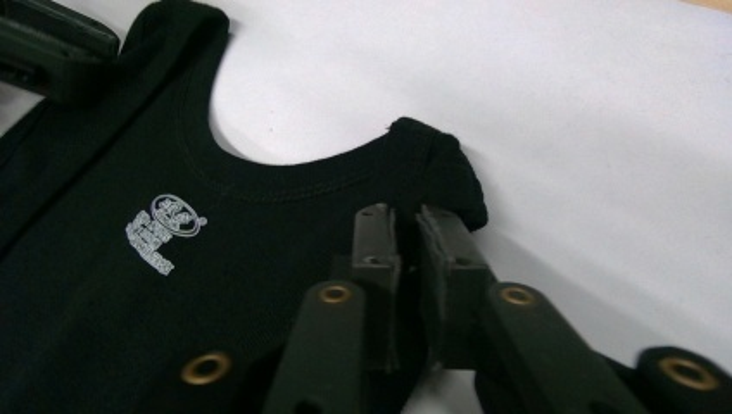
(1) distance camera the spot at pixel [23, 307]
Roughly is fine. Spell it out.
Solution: Thirteen centimetres
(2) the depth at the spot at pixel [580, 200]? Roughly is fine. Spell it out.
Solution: Eleven centimetres
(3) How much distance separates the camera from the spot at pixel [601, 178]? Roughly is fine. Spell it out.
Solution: Twelve centimetres
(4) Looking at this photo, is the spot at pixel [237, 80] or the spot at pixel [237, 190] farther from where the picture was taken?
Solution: The spot at pixel [237, 80]
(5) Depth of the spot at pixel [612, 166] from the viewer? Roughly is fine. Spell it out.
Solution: Twelve centimetres
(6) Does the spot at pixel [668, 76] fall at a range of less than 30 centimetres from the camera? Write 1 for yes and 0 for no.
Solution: 1
